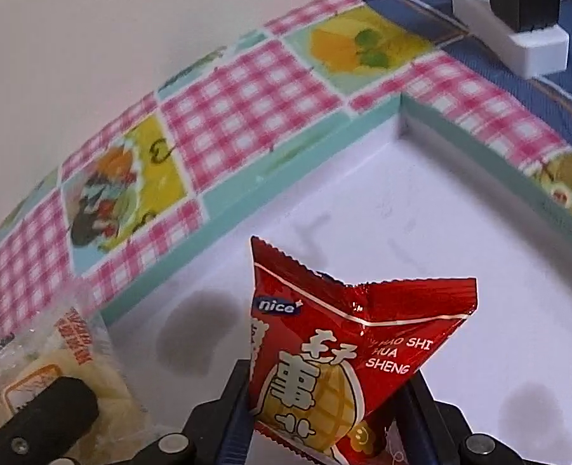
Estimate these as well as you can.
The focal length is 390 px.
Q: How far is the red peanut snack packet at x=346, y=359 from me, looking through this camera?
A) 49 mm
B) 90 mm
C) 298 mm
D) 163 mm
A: B
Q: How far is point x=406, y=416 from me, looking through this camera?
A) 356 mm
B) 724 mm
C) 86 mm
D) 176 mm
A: C
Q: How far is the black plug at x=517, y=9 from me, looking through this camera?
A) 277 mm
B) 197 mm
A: B
